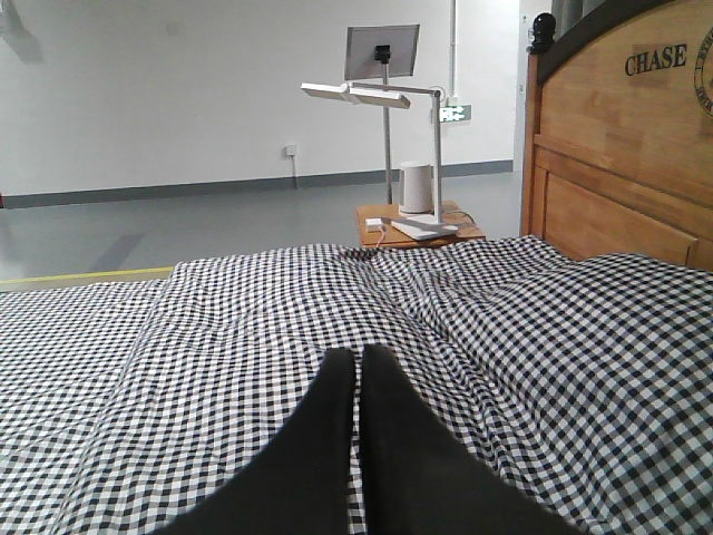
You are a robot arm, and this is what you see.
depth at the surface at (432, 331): 1074 mm.
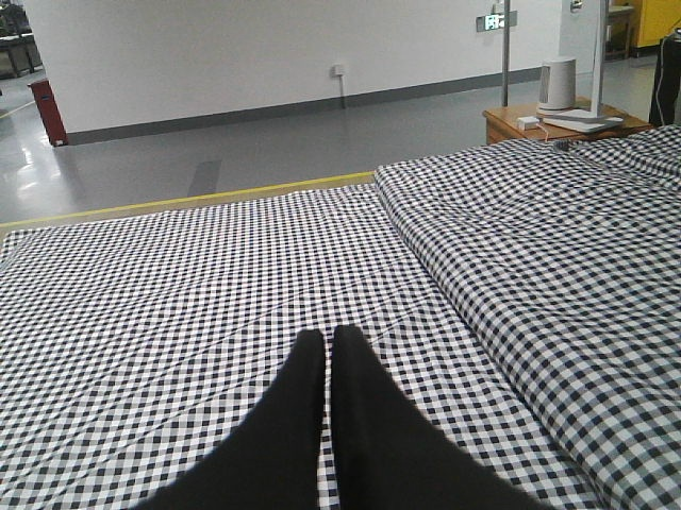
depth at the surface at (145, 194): 3274 mm.
